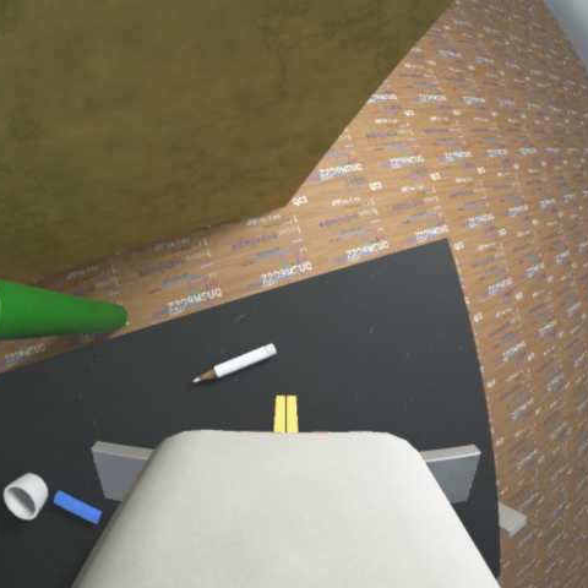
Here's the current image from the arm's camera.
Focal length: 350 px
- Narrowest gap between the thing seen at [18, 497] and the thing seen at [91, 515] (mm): 13
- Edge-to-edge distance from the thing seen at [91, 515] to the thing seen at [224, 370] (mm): 238
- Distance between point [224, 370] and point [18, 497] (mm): 356
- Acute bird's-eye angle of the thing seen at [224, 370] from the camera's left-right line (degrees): 22
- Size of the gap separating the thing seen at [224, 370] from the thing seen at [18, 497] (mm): 270
